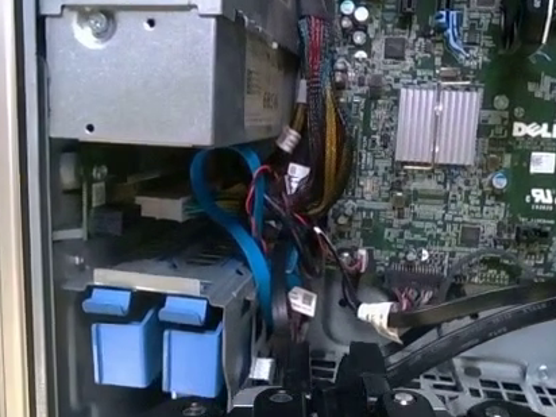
How far from pixel (216, 188) is pixel (162, 111)? Measure in centimeters. Answer in JSON. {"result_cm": 9.0}
Find the depth of pixel (339, 253). Measure in centimeters. Answer in JSON. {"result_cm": 32.7}
Next: pixel (70, 11) or pixel (216, 188), which is closer to the camera? Answer in JSON. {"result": "pixel (70, 11)"}
Which has the lower depth value, pixel (127, 184) or pixel (162, 111)? Answer in JSON. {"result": "pixel (162, 111)"}
Pixel (490, 114) or pixel (207, 293), which one's closer? Answer in JSON. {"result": "pixel (207, 293)"}
How far are pixel (339, 253) and pixel (127, 184) from each other? Measure in centimeters. Answer in JSON. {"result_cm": 14.1}
